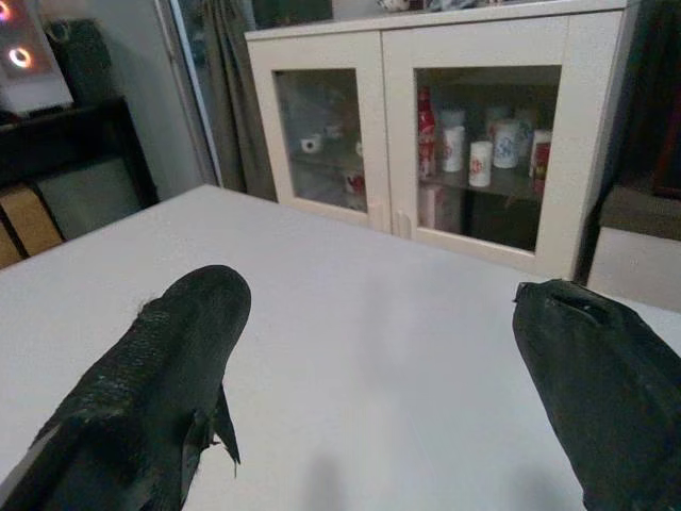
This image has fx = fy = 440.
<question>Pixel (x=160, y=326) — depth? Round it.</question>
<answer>7 cm.</answer>
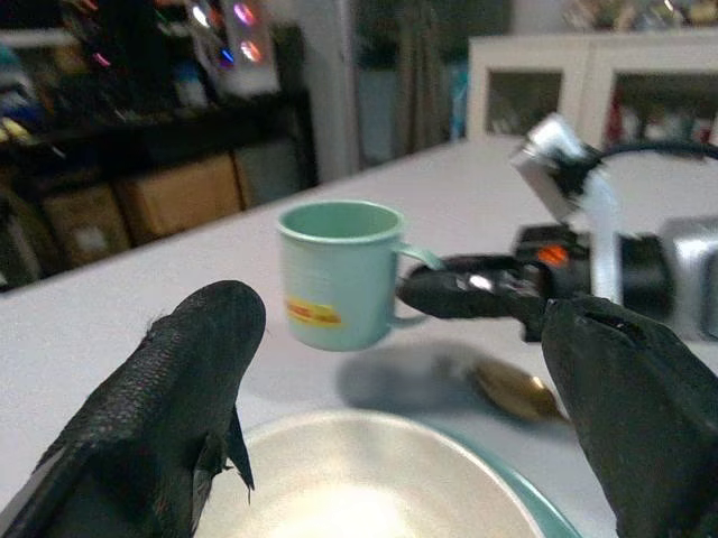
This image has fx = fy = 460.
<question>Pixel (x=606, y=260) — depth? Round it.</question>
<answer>23 cm.</answer>
